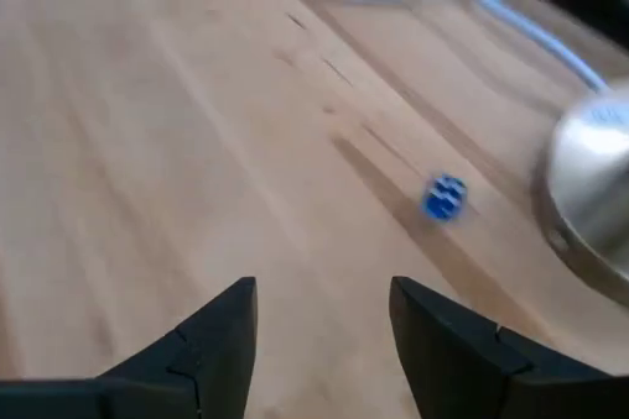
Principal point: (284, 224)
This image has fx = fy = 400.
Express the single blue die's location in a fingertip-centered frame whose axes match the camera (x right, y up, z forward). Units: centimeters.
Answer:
5.6, 3.0, 6.8
